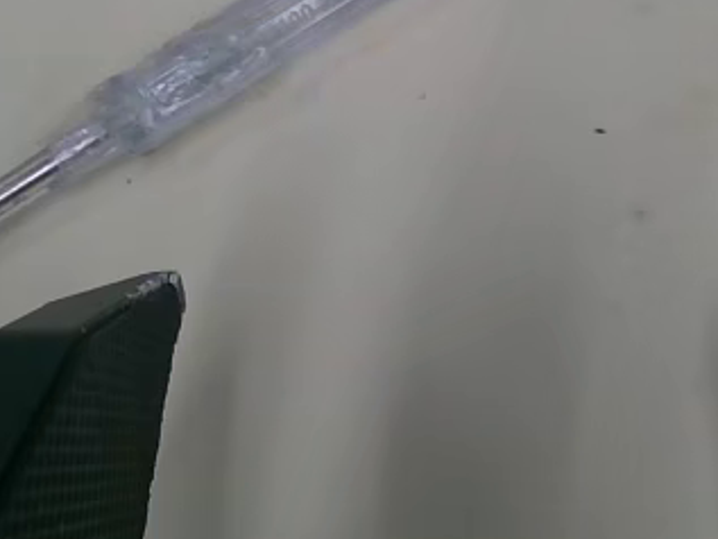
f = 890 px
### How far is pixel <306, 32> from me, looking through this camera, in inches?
5.8 in

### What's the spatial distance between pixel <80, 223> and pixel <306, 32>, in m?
0.048 m

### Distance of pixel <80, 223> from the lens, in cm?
14.4 cm

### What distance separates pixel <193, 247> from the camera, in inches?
5.6 in

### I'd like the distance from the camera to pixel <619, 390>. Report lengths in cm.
12.7 cm

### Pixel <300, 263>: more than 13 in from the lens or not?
No

